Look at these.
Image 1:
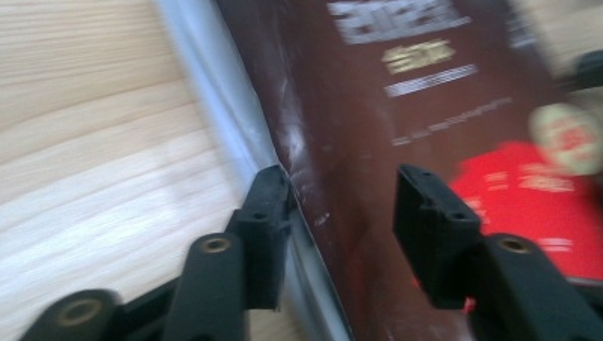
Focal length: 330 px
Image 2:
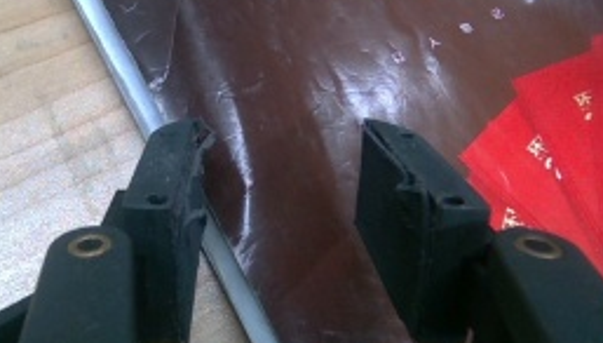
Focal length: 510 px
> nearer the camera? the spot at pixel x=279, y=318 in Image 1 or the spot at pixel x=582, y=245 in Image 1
the spot at pixel x=279, y=318 in Image 1
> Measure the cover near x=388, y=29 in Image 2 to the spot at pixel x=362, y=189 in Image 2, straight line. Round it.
6 centimeters
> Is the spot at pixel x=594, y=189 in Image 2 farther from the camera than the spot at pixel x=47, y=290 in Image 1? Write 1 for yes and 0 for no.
1
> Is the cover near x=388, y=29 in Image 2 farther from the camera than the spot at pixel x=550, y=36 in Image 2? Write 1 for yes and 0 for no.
0
